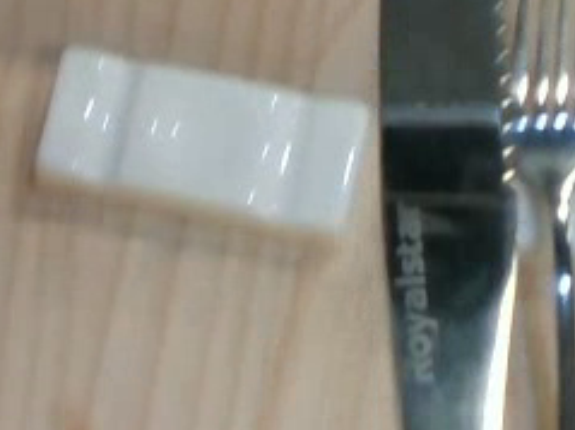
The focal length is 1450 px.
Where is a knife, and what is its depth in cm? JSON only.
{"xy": [451, 215], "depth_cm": 16.0}
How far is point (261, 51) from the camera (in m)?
0.501
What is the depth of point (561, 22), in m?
0.478
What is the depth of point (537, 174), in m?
0.456
